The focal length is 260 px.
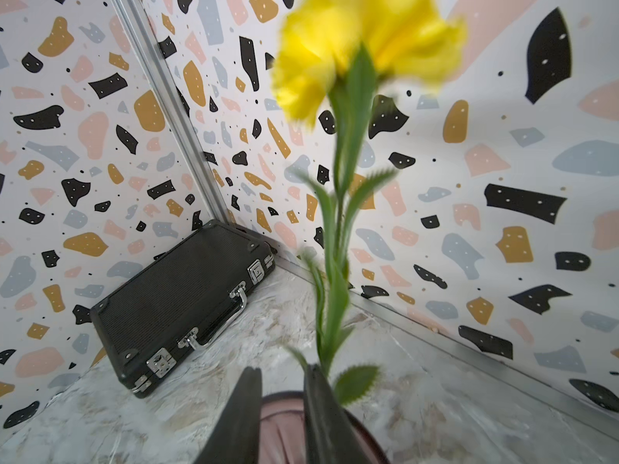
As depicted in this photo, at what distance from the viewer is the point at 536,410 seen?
0.300m

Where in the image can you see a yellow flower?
[350,50]

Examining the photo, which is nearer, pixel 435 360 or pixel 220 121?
pixel 435 360

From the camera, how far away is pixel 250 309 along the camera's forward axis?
461mm

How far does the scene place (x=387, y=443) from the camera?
0.294m

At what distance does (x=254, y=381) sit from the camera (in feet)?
0.274

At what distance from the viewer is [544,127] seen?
215mm

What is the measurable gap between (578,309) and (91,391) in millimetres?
639

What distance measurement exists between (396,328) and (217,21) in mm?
460

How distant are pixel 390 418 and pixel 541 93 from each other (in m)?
0.319

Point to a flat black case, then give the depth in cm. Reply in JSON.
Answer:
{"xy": [177, 297], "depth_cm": 42.9}

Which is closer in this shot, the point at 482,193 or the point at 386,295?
the point at 482,193

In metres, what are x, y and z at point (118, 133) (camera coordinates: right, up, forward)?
(-0.341, 0.164, 0.429)

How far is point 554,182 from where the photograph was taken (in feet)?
0.752

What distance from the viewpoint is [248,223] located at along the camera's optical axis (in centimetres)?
58.2

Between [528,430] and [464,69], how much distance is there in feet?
1.081

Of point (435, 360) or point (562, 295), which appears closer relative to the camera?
point (562, 295)

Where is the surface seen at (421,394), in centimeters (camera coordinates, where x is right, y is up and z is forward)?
(13.0, -17.9, 32.5)

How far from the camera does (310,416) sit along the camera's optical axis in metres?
0.079
